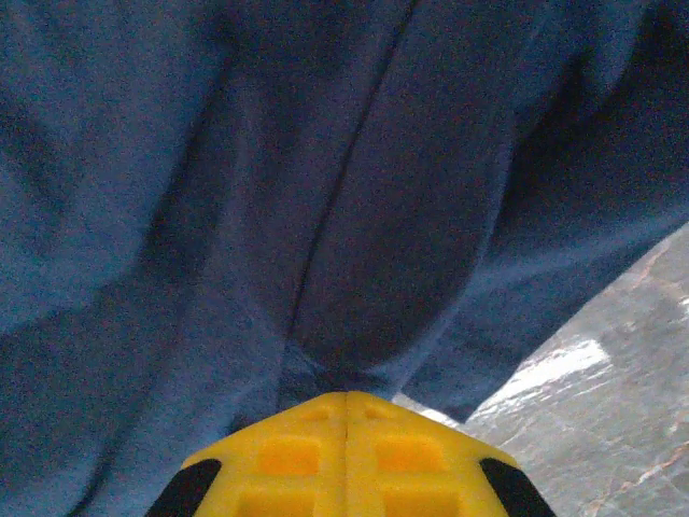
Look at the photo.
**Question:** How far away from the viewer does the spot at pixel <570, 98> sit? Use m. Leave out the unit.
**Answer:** 0.09

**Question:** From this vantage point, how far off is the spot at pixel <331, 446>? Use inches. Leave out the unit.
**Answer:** 3

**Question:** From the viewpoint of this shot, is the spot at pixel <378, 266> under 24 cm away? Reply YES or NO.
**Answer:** YES

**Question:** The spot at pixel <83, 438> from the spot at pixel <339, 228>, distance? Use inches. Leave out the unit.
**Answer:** 4

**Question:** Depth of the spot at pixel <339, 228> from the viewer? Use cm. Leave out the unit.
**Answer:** 10

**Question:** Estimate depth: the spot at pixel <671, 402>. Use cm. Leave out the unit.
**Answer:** 11

